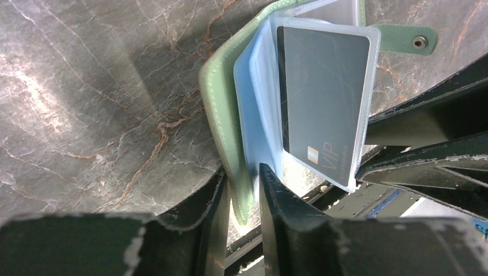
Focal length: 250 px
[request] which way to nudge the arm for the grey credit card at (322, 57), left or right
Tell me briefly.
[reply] The lateral correction needed for the grey credit card at (322, 57) is to the right.
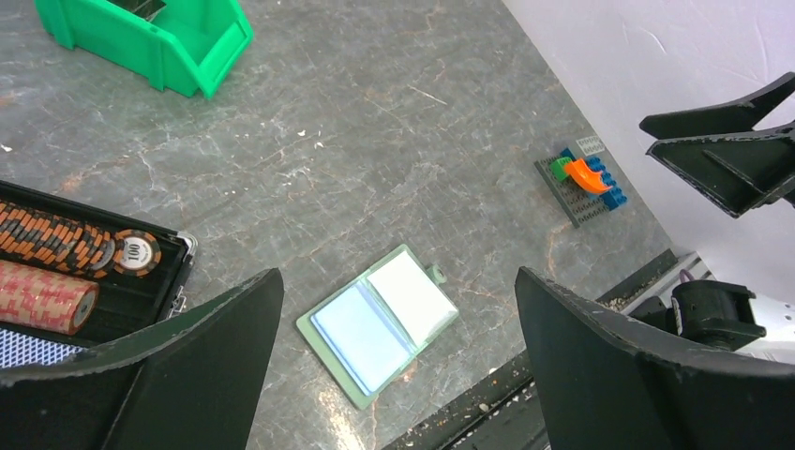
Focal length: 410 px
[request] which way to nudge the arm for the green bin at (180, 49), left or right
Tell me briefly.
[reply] The lateral correction needed for the green bin at (180, 49) is to the left.
